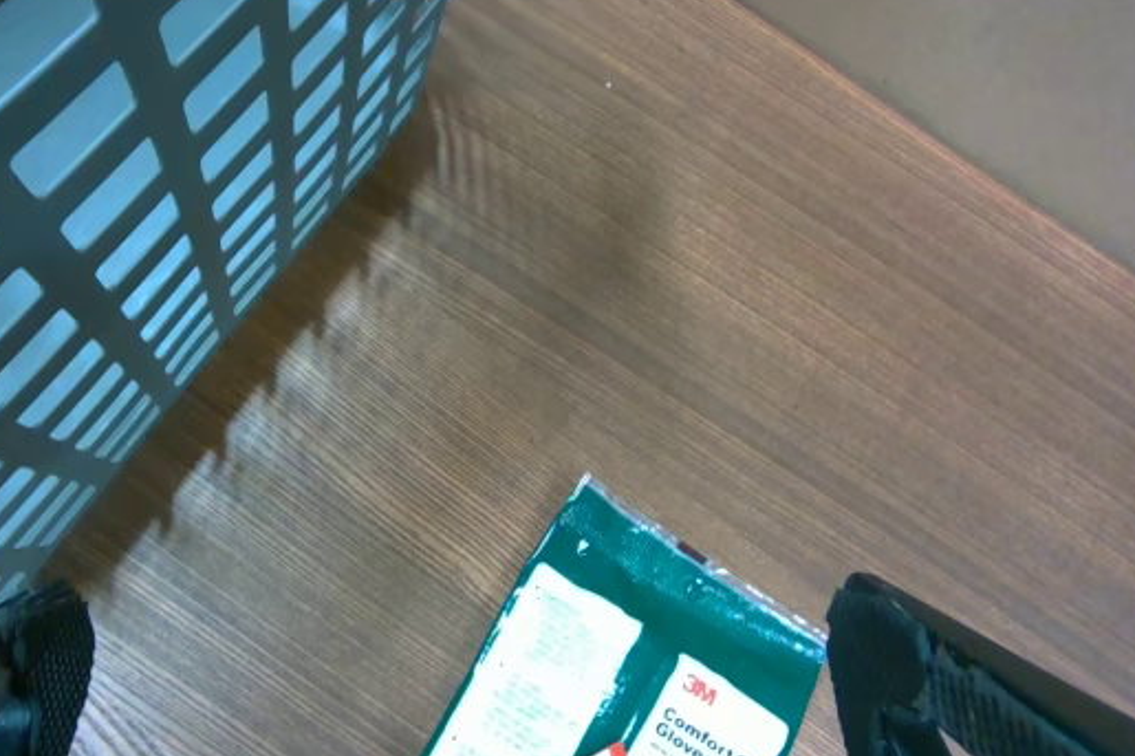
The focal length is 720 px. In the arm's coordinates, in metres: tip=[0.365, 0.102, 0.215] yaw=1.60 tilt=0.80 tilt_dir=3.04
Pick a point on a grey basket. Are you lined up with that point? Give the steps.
Grey basket: pixel (69, 142)
Going straight down, the gripper lands at: (391, 613)
Error right in the image ≈ -0.071 m
Error up in the image ≈ 0.081 m
Image right, in the arm's axes = (cos(yaw), sin(yaw)) = (cos(1.60), sin(1.60)) = (-0.029, 1.000)
Image up, in the arm's axes = (-sin(yaw), cos(yaw)) = (-1.000, -0.029)
Move = error right × image right + error up × image up = -0.071 × (-0.029, 1.000) + 0.081 × (-1.000, -0.029) = (-0.079, -0.073) m
Target = tip + move = (0.365, 0.102) + (-0.079, -0.073) = (0.286, 0.029) m
Length of the move = √((-0.079)² + (-0.073)²) = 0.108 m
Lined up (within 0.02 m)? 0.108 ≥ 0.02, so no
